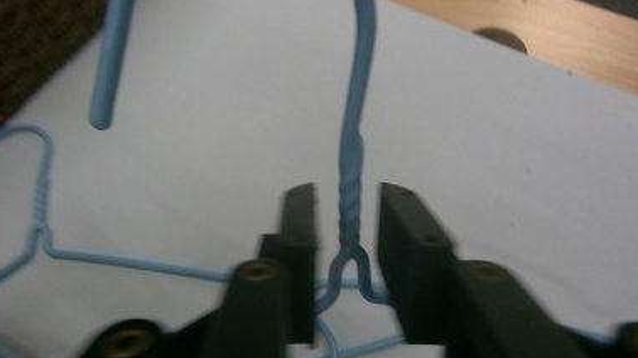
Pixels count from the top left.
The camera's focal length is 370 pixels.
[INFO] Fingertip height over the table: 103 mm.
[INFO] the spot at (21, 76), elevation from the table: 16 mm.
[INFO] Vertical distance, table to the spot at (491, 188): 0 mm.
